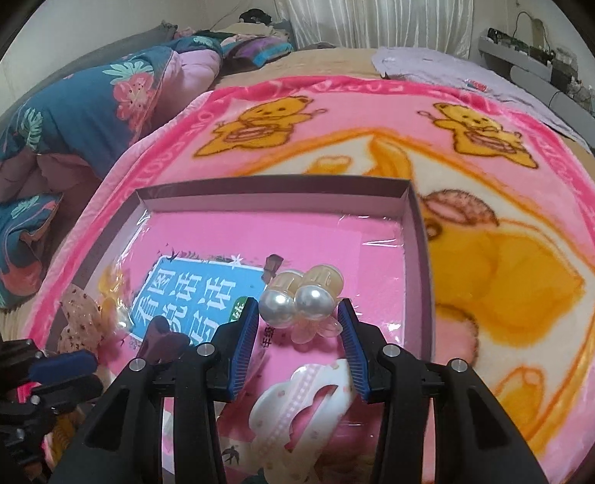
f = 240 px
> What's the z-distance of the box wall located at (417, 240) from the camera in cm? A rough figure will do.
14
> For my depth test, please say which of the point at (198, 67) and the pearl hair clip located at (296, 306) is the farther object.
point at (198, 67)
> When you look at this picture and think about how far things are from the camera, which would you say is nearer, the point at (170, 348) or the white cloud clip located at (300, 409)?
white cloud clip located at (300, 409)
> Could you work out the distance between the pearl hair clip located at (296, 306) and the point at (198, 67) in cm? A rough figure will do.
86
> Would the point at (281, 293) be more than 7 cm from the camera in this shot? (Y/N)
Y
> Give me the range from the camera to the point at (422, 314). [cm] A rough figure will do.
11
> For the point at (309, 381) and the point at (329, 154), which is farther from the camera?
point at (329, 154)
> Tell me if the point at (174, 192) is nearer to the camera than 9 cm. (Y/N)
N
